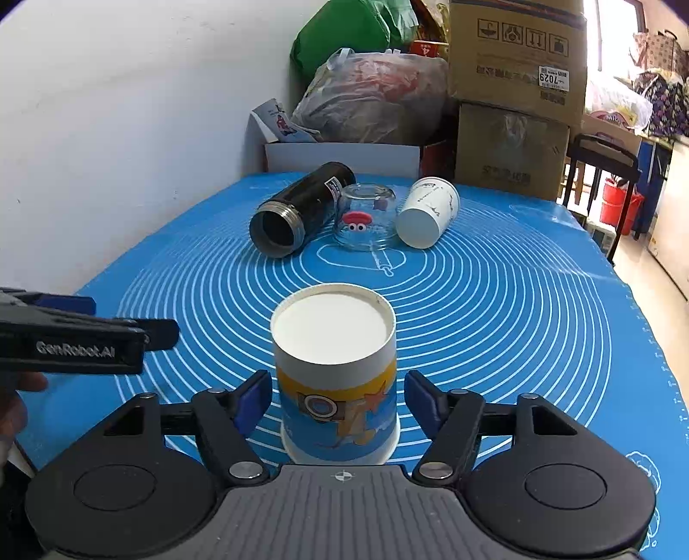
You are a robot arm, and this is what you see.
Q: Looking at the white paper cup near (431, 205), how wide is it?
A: 54 mm
